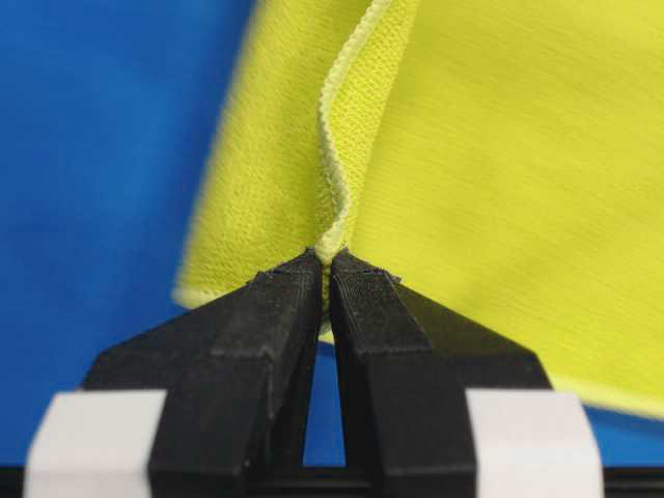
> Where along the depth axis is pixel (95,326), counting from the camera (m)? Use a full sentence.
In camera coordinates, pixel (95,326) has a depth of 0.179 metres.
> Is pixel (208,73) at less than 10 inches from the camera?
Yes
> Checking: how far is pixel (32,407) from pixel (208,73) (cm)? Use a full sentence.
Pixel (32,407) and pixel (208,73) sit about 10.6 centimetres from each other.
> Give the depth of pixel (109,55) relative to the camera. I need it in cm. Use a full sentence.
From the lens, pixel (109,55) is about 20.1 centimetres away.
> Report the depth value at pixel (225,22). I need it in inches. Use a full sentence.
From the lens, pixel (225,22) is about 7.9 inches away.
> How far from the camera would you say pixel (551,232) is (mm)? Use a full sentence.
Seen from the camera, pixel (551,232) lies at a depth of 175 millimetres.
